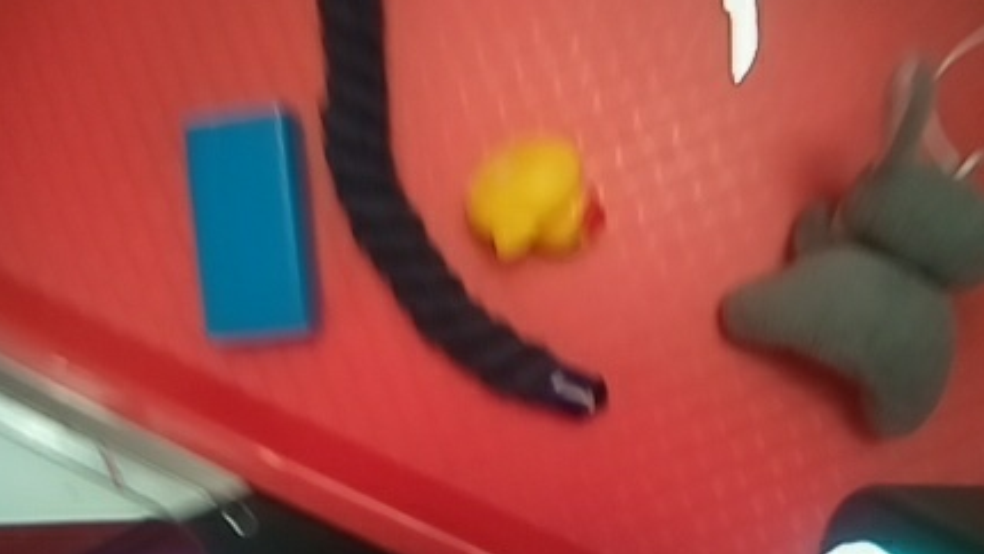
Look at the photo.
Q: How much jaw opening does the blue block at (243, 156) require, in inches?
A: approximately 1.3in
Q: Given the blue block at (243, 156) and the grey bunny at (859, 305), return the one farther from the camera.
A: the blue block
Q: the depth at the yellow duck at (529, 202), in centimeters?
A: approximately 18.8cm
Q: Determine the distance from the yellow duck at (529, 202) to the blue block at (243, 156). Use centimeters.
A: approximately 8.2cm
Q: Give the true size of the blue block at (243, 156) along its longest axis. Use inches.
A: approximately 2.5in
